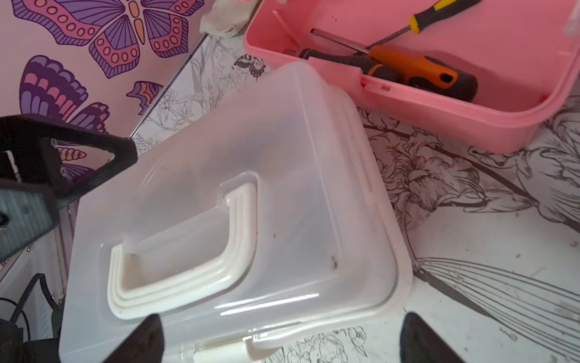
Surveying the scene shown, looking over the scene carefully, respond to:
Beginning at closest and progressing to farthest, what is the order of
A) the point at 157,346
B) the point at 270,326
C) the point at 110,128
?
the point at 157,346
the point at 270,326
the point at 110,128

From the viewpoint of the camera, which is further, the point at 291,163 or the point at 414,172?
the point at 414,172

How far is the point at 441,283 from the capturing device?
0.749 feet

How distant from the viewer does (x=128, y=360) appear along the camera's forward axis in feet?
0.25

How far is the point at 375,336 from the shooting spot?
0.24 m

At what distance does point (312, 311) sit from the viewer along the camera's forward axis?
0.15m

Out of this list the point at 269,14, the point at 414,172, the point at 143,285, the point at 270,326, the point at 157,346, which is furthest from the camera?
the point at 269,14

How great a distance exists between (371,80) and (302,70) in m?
0.06

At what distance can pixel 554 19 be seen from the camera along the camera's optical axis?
0.764ft

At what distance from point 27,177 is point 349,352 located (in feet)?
0.87

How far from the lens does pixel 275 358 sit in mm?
274

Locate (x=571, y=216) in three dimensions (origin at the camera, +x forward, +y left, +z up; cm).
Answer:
(20.3, -18.6, -2.1)

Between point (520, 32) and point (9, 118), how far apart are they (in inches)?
15.17

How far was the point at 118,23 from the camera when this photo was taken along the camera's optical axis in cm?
46.0

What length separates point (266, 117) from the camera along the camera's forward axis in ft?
0.63

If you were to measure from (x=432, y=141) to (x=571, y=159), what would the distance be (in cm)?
8.9

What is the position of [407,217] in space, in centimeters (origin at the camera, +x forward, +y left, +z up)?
(25.2, -9.7, -2.7)

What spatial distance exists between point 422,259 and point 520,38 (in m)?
0.19

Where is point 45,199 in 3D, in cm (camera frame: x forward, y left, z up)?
(11.1, 9.5, -0.6)

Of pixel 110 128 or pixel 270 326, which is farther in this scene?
pixel 110 128

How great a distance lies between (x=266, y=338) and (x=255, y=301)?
0.05 m

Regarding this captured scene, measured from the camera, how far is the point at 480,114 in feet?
0.59

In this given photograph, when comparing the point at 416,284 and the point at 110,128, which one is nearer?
the point at 416,284
